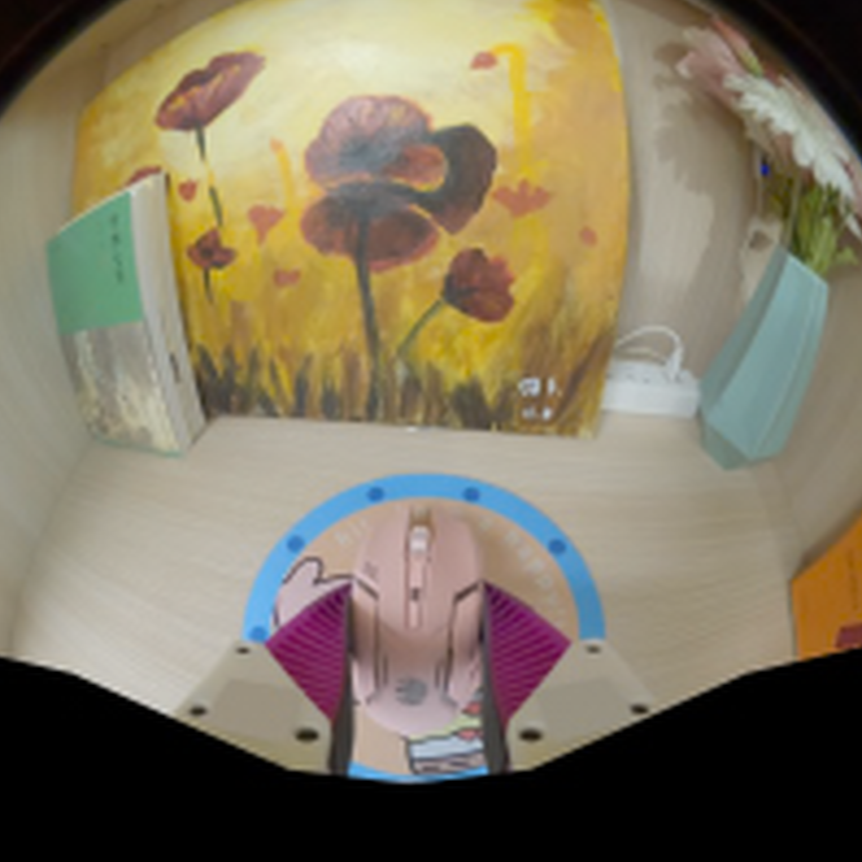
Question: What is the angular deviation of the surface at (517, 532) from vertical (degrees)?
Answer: 89

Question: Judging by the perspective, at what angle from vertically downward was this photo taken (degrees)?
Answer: 44

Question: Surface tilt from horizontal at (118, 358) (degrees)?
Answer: 76

